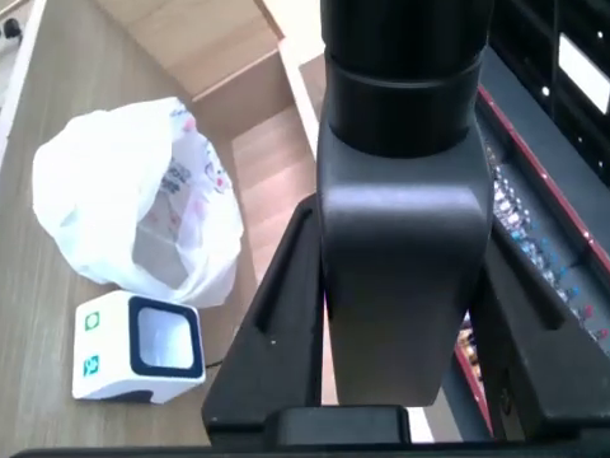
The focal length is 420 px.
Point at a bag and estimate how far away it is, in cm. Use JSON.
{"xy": [135, 208], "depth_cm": 42.6}
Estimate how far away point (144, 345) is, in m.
0.409
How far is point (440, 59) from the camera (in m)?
0.068
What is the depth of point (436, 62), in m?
0.069
